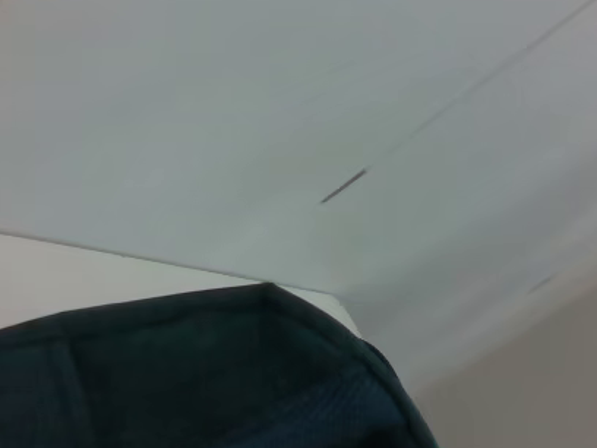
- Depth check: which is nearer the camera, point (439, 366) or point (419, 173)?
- Point (419, 173), I think.
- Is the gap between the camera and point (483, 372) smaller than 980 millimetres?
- no
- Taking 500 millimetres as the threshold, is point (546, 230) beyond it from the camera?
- yes
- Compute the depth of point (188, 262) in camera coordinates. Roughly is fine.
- 674 millimetres.
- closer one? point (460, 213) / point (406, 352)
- Point (460, 213), it seems.
